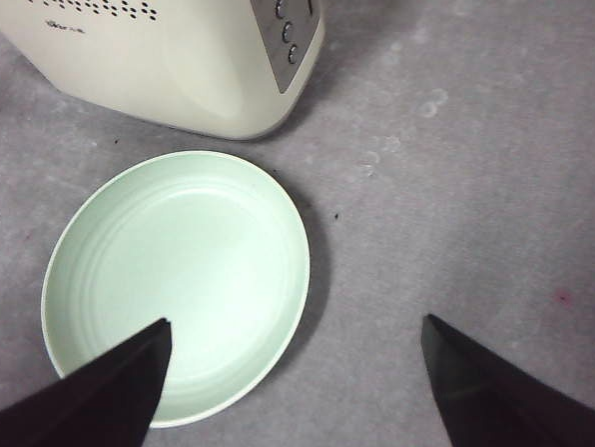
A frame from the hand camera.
The mint-green plate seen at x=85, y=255, relative to the gripper: left side or right side?
A. right
B. left
-> B.
From the fingertips, how far forward (along the gripper axis) is the mint-green plate?
A. 12.2 cm
B. 3.8 cm
C. 21.8 cm
D. 6.8 cm
-> C.
